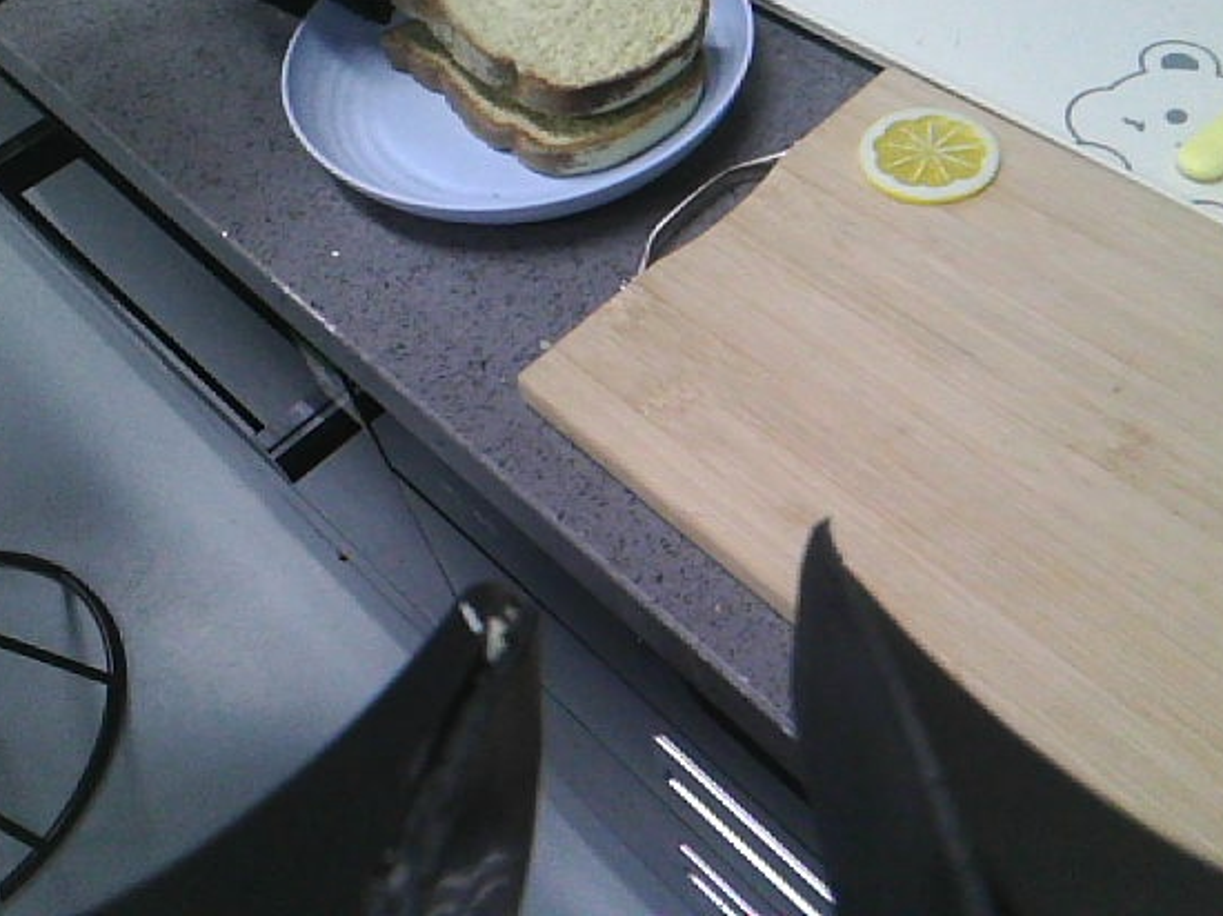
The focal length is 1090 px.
Is it false that the lemon sits left of the photo's centre?
=> yes
Which way should I slide the crop box to centre the lemon, right or left?
=> right
